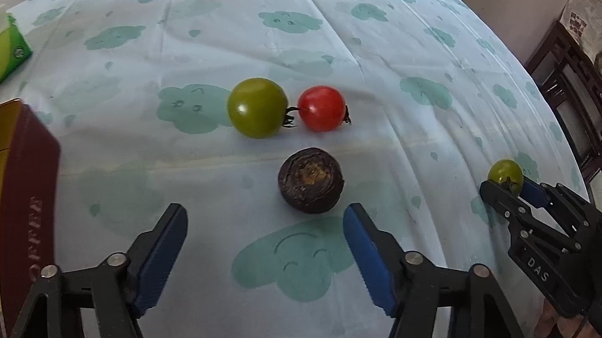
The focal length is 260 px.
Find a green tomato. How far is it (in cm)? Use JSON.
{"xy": [257, 107], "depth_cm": 14.5}
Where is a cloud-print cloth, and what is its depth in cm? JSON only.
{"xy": [310, 2], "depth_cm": 27.9}
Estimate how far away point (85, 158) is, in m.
0.145
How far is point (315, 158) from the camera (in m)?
0.137
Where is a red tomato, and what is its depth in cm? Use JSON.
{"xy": [321, 107], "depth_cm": 15.7}
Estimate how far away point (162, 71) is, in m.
0.193
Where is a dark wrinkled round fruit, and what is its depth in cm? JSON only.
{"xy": [311, 179], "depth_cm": 13.1}
